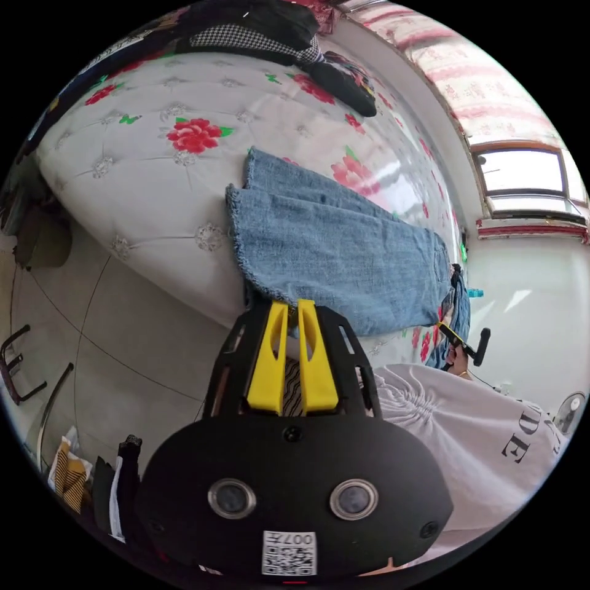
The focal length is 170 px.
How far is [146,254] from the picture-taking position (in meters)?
0.16

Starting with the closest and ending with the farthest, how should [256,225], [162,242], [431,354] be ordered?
[162,242] < [256,225] < [431,354]

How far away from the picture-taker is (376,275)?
0.36 m

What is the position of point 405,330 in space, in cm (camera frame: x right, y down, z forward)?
(35.5, 10.0, 49.2)

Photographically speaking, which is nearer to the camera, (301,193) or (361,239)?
(301,193)

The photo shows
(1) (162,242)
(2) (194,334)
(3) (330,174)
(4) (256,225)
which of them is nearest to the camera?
(1) (162,242)

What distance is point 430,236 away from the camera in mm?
576

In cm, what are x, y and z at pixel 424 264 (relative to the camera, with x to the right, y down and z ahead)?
(46.9, -12.8, 52.3)

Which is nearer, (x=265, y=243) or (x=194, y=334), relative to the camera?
(x=265, y=243)

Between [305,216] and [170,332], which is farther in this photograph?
[170,332]

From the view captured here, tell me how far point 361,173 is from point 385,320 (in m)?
0.37

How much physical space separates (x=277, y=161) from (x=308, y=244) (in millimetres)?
149

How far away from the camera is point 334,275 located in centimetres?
30.3

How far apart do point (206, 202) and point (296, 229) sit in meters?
0.14

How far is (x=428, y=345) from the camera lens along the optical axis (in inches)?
26.91

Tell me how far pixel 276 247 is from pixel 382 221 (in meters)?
0.30

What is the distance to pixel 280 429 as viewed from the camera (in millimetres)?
47

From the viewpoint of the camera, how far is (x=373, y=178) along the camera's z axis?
0.38 metres

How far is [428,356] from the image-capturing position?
70.7cm

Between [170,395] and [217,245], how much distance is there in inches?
47.26

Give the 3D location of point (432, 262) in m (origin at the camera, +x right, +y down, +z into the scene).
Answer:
(0.563, -0.155, 0.574)

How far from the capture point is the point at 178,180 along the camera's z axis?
160 mm

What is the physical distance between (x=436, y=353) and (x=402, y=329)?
20.62 inches
